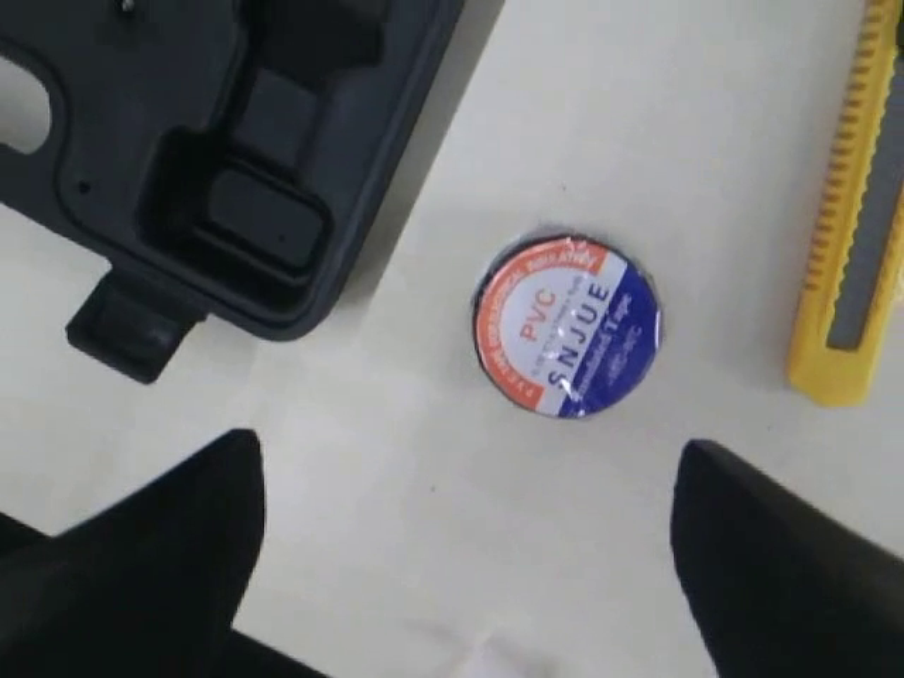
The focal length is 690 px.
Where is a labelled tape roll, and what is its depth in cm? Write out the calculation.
Pixel: (568, 326)
Endpoints: (484, 279), (645, 372)
Size in pixels = √((645 - 484)² + (372 - 279)²) = 186 px
Real size ≈ 5.2 cm
Depth = focal length · real size / size in pixels = 690 · 5.2 / 186 = 19.3 cm
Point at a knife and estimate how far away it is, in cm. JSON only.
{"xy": [852, 225], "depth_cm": 18.6}
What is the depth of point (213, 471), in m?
0.098
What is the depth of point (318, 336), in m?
0.227
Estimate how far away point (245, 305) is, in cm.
19.9
